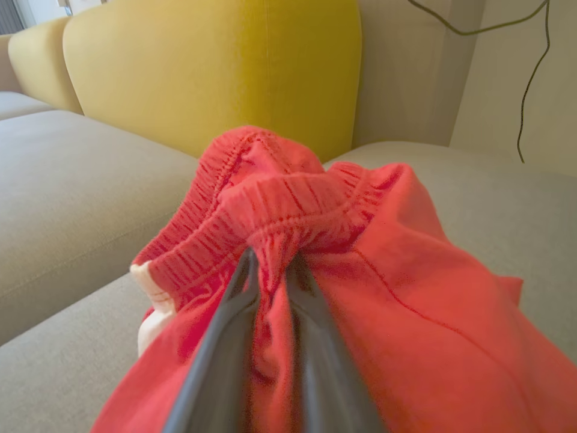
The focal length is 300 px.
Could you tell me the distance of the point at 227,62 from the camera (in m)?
0.486

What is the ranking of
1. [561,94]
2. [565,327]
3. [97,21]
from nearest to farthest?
[565,327] < [561,94] < [97,21]

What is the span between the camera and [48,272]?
0.382 metres

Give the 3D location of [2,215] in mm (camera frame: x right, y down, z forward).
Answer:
(-469, -1, 439)

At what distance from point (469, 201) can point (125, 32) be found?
2.628 feet

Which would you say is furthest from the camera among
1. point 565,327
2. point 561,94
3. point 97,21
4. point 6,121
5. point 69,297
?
point 6,121

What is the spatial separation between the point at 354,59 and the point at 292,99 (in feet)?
0.550

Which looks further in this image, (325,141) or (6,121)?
(6,121)

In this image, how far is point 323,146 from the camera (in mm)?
626

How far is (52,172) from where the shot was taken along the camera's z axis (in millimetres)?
562

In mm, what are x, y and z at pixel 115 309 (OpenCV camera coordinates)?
(-157, 84, 256)

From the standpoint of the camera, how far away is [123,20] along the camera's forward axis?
65.8 cm

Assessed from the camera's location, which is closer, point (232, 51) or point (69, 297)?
point (69, 297)

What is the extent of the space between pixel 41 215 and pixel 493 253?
616mm

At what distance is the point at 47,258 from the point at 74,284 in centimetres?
5.2

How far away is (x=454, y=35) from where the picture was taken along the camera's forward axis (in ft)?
1.826

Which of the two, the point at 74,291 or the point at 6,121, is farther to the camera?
the point at 6,121

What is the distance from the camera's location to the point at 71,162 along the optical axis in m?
0.607

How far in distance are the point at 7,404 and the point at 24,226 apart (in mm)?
327

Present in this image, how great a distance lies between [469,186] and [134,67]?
2.484ft

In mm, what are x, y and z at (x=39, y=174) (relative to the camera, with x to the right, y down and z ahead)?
(-512, -86, 560)

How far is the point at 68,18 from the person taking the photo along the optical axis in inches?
39.64

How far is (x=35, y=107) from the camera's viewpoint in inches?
44.05
